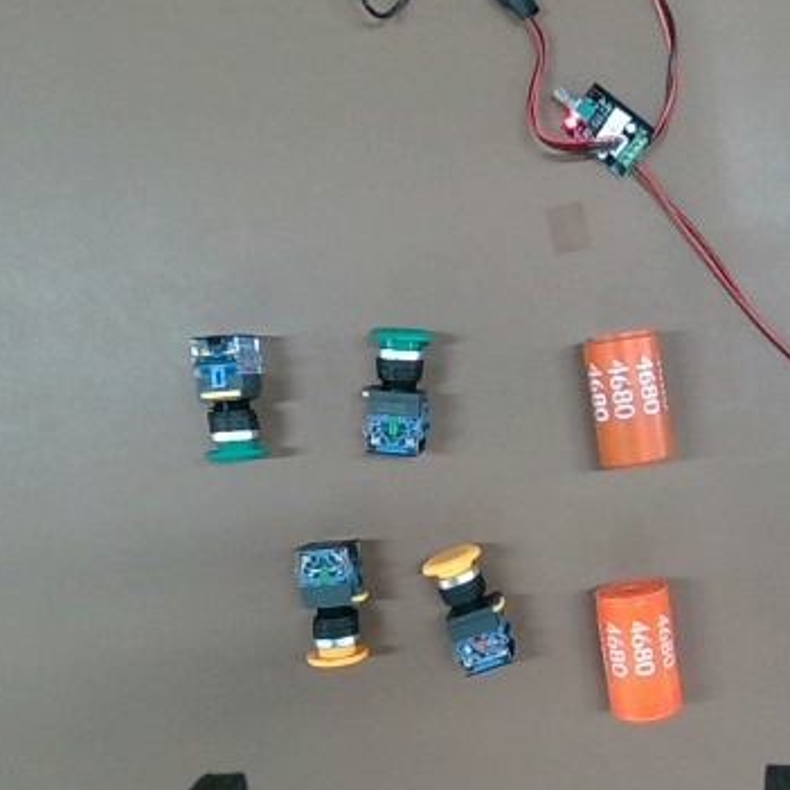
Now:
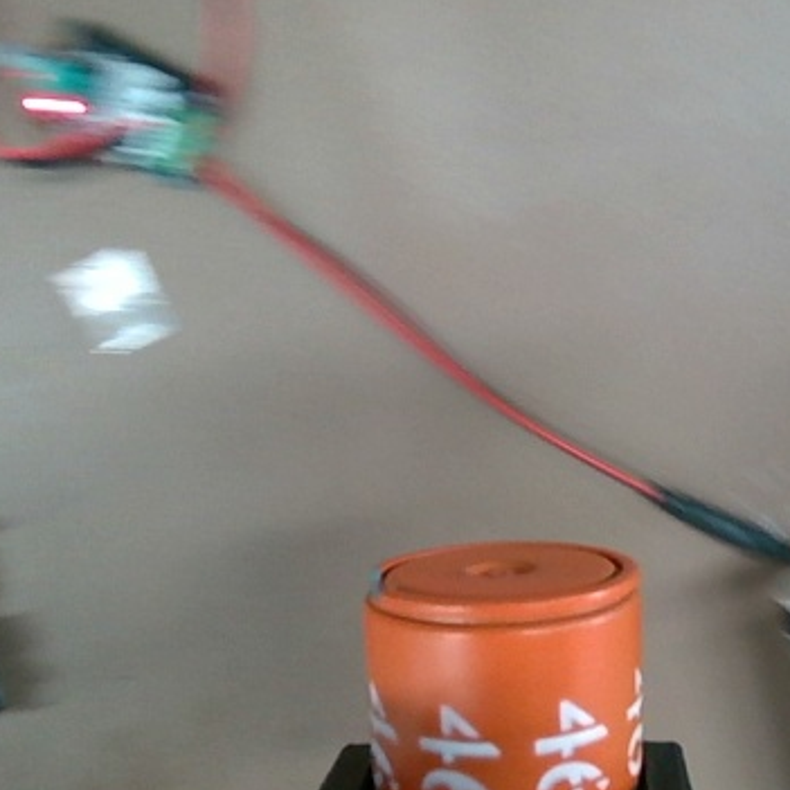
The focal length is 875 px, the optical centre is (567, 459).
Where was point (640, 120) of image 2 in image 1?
out of view
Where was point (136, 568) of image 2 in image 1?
[531, 379]
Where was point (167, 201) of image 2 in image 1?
[613, 181]
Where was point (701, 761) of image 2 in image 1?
out of view
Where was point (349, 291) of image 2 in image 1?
[695, 248]
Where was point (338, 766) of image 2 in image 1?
on the gripper
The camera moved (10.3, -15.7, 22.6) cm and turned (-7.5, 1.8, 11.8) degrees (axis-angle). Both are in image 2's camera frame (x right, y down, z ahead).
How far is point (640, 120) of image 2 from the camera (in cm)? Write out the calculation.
Match in image 1: out of view, so can't triangulate
Depth by eye ≈ 29.0 cm
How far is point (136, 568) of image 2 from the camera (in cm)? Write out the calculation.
Match in image 1: (531, 379)
Lens distortion: small
With the camera's turn undone = (531, 379) rotated by (7.5, -1.8, -11.8) degrees = (475, 274)
Parallax in x = 475 - 136 = 339 px
Pixels from centre = 475 - 567 = -92 px
Depth = (focal length · move right - pixels from centre · move ahead) / parallax = (875 · 10.3 - (-92) · 22.6) / 339 = (9012.5 - (-2079.2)) / 339 = 11091.7 / 339 = 32.7 cm
